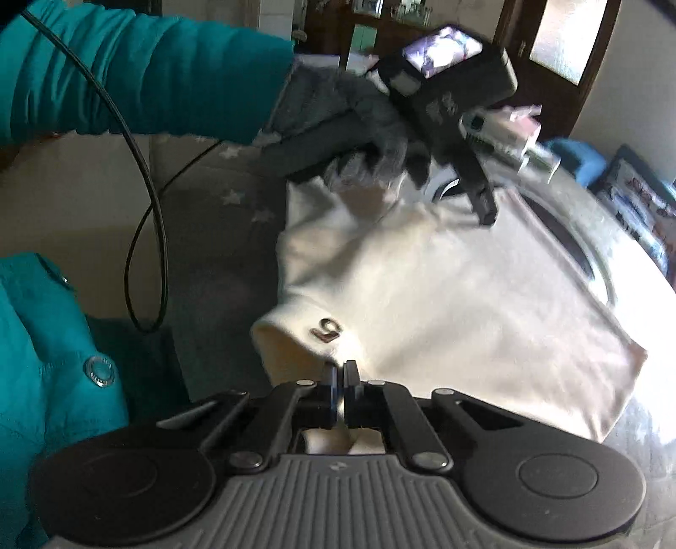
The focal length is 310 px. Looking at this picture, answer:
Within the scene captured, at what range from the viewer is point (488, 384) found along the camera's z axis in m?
0.190

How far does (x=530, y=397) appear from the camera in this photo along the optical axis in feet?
0.606

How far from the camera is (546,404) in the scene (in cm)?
18.1

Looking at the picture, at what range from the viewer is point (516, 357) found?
0.205 metres

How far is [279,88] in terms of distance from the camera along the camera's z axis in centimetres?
18.6

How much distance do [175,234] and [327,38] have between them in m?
3.635

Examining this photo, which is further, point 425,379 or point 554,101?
point 554,101

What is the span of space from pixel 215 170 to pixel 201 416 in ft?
0.985

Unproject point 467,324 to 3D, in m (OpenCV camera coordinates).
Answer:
(0.096, 0.024, 0.218)

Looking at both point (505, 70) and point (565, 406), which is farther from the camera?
point (565, 406)

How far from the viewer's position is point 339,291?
21.3 cm

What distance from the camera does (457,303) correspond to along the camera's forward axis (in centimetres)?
22.9

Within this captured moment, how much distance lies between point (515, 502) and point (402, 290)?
0.636 feet

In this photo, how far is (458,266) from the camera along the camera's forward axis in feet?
0.837

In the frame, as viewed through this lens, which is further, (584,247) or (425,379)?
(584,247)

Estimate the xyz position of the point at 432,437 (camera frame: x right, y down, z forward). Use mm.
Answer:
(21, 33, 64)

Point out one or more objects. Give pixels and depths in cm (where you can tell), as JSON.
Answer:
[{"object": "small dark logo", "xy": [328, 330], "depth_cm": 18.1}, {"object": "black cable", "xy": [164, 257]}]

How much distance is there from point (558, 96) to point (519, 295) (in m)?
2.289
